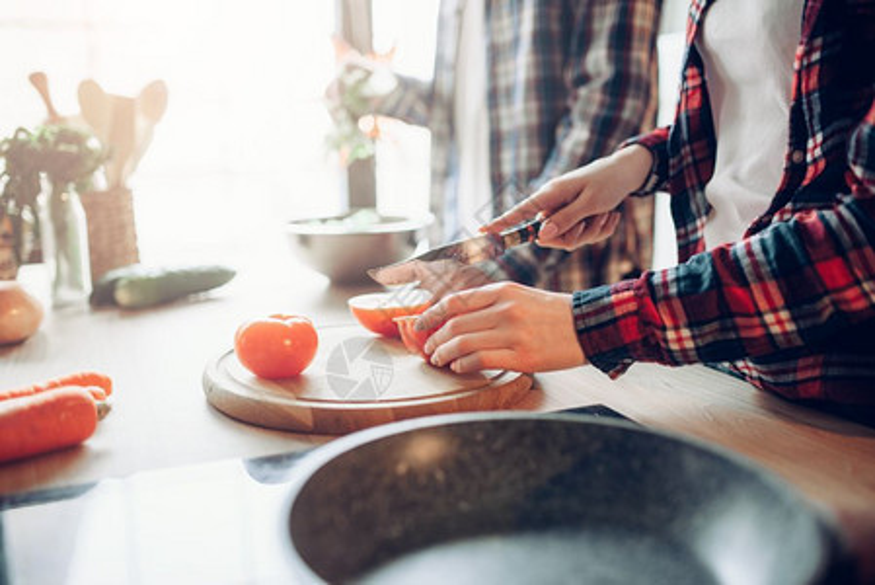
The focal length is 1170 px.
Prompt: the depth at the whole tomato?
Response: 1.21 m

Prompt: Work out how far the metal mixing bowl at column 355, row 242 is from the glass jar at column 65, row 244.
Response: 0.42 m

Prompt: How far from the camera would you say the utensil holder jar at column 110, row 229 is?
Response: 1.72 m

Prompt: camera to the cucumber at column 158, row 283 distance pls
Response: 1.66 m

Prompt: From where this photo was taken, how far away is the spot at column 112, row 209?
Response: 1.71 m

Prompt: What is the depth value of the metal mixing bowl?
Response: 1.71 m

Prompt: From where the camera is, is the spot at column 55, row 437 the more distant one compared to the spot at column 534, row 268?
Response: No

